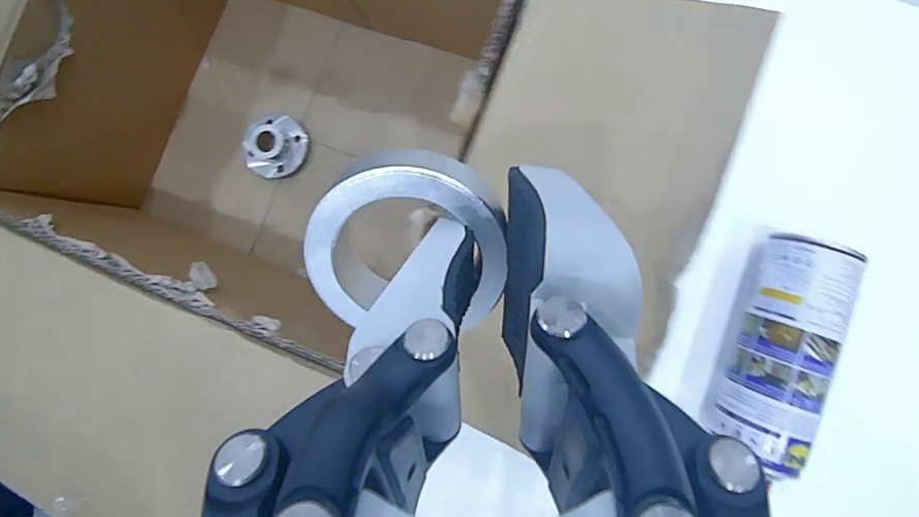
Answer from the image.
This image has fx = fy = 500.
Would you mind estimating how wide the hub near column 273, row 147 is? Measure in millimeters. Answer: 56mm
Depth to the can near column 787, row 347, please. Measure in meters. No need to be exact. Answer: 0.33m
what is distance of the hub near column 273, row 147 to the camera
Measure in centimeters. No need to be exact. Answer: 42cm
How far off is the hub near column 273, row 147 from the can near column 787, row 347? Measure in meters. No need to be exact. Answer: 0.42m
